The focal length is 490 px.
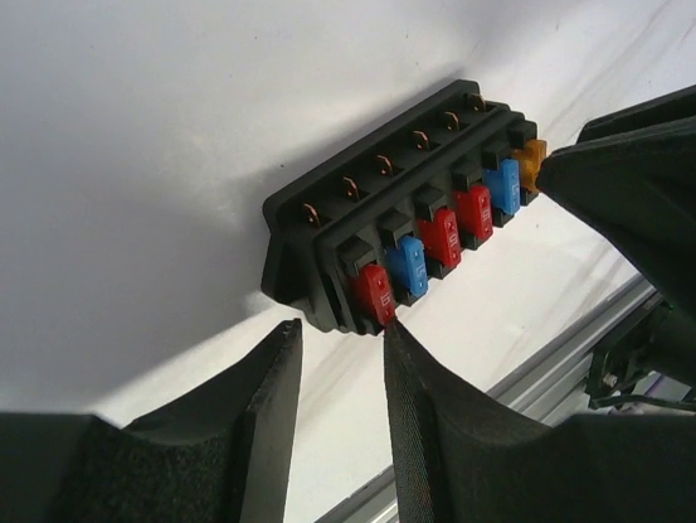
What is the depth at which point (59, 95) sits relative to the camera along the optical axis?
0.335 ft

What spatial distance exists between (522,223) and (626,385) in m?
0.26

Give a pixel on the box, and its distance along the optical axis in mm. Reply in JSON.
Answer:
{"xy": [405, 219], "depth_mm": 133}

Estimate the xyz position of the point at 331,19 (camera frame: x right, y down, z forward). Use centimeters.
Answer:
(-0.5, -6.8, 13.8)

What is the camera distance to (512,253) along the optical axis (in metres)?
0.25

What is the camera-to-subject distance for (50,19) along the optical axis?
9.7cm

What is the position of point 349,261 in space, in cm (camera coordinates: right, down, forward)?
(0.0, 0.0, 12.6)

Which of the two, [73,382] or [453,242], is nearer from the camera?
[73,382]

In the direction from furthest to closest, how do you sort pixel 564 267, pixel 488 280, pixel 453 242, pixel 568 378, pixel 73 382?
pixel 568 378 > pixel 564 267 > pixel 488 280 > pixel 453 242 > pixel 73 382

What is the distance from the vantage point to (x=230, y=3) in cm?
11.9

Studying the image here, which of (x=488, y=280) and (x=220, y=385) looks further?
(x=488, y=280)

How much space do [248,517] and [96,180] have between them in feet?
0.27

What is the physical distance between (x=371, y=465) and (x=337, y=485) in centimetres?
2.1

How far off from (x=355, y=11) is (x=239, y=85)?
4.3 centimetres

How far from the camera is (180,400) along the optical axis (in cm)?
8.7

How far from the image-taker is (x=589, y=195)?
5.63 inches

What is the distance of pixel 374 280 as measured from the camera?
5.01 inches

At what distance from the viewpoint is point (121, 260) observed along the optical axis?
122 millimetres
